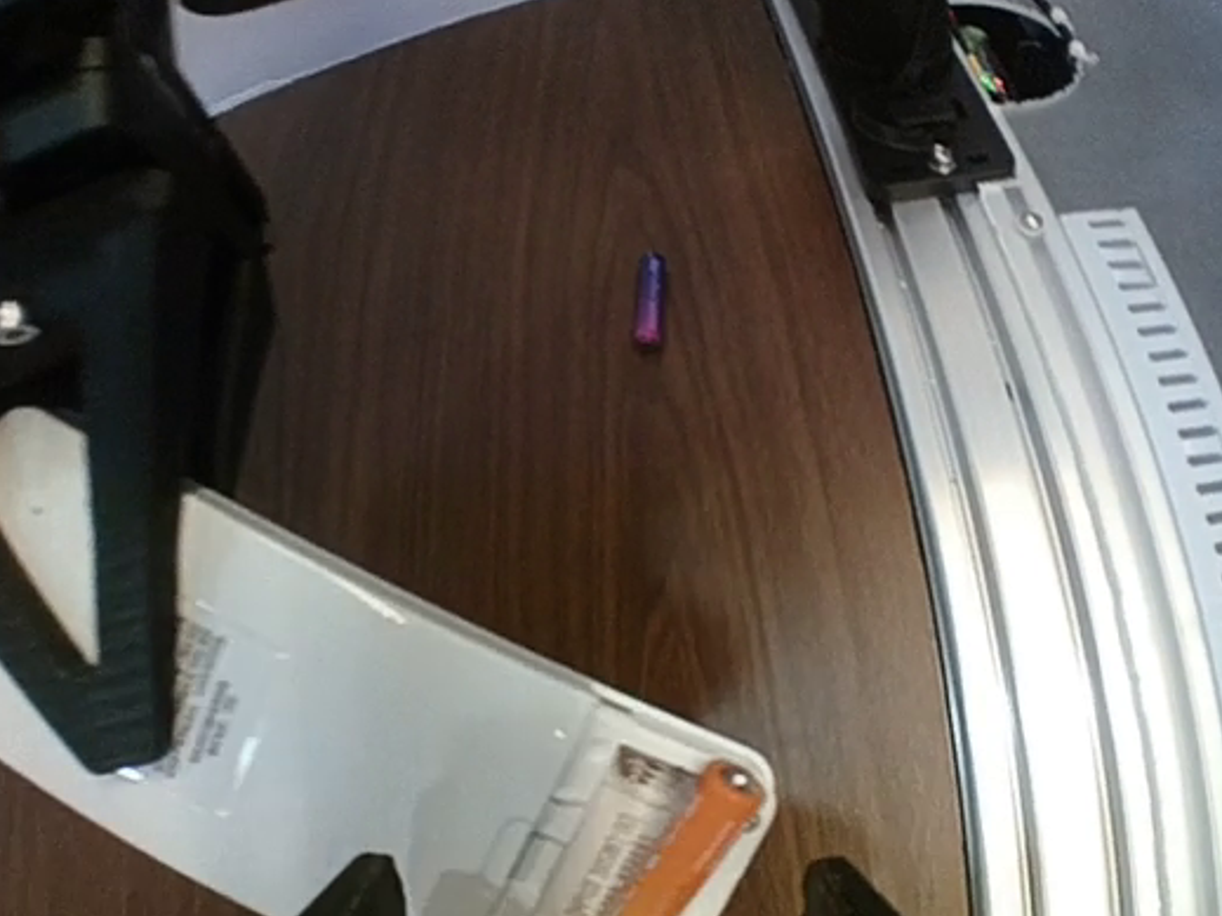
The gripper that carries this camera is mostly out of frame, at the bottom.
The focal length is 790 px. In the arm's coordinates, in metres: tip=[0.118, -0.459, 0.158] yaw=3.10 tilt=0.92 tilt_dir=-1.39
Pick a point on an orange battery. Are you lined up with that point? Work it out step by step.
Orange battery: at (672, 870)
Spot straight below the gripper: (632, 893)
Gap right in the image ≈ 0.006 m
Gap up in the image ≈ 0.003 m
Image right, in the arm's axes = (cos(yaw), sin(yaw)) = (cos(3.10), sin(3.10)) = (-0.999, 0.042)
Image up, in the arm's axes = (-sin(yaw), cos(yaw)) = (-0.042, -0.999)
Move = gap right × image right + gap up × image up = 0.006 × (-0.999, 0.042) + 0.003 × (-0.042, -0.999) = (-0.006, -0.003) m
Goal = tip + move = (0.118, -0.459) + (-0.006, -0.003) = (0.112, -0.462) m
Length of the move = √((-0.006)² + (-0.003)²) = 0.007 m
Lined up (within 0.02 m)? 0.007 < 0.02, so yes
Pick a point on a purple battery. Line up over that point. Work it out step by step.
Purple battery: at (648, 300)
Spot straight below the gripper: (632, 893)
Gap right in the image ≈ -0.020 m (as if seen from straight overhead; perspective puts the point's pixel right of the landing spot)
Gap up in the image ≈ 0.210 m
Image right, in the arm's axes = (cos(yaw), sin(yaw)) = (cos(3.10), sin(3.10)) = (-0.999, 0.042)
Image up, in the arm's axes = (-sin(yaw), cos(yaw)) = (-0.042, -0.999)
Move = gap right × image right + gap up × image up = -0.020 × (-0.999, 0.042) + 0.210 × (-0.042, -0.999) = (0.011, -0.211) m
Goal = tip + move = (0.118, -0.459) + (0.011, -0.211) = (0.129, -0.670) m
Length of the move = √(0.011² + (-0.211)²) = 0.211 m
Lined up already (within 0.02 m)? 0.211 ≥ 0.02, so no
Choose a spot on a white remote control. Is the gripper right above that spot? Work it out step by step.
White remote control: at (361, 712)
Spot straight below the gripper: (632, 893)
Gap right in the image ≈ -0.032 m
Gap up in the image ≈ 0.024 m
Image right, in the arm's axes = (cos(yaw), sin(yaw)) = (cos(3.10), sin(3.10)) = (-0.999, 0.042)
Image up, in the arm's axes = (-sin(yaw), cos(yaw)) = (-0.042, -0.999)
Move = gap right × image right + gap up × image up = -0.032 × (-0.999, 0.042) + 0.024 × (-0.042, -0.999) = (0.031, -0.025) m
Goal = tip + move = (0.118, -0.459) + (0.031, -0.025) = (0.149, -0.484) m
Length of the move = √(0.031² + (-0.025)²) = 0.040 m
Lined up (within 0.02 m)? 0.040 ≥ 0.02, so no
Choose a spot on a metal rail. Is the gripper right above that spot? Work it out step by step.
Metal rail: at (997, 512)
Spot straight below the gripper: (632, 893)
Gap right in the image ≈ 0.097 m
Gap up in the image ≈ 0.109 m
Image right, in the arm's axes = (cos(yaw), sin(yaw)) = (cos(3.10), sin(3.10)) = (-0.999, 0.042)
Image up, in the arm's axes = (-sin(yaw), cos(yaw)) = (-0.042, -0.999)
Move = gap right × image right + gap up × image up = 0.097 × (-0.999, 0.042) + 0.109 × (-0.042, -0.999) = (-0.101, -0.105) m
Goal = tip + move = (0.118, -0.459) + (-0.101, -0.105) = (0.017, -0.564) m
Length of the move = √((-0.101)² + (-0.105)²) = 0.146 m
Lined up (within 0.02 m)? 0.146 ≥ 0.02, so no
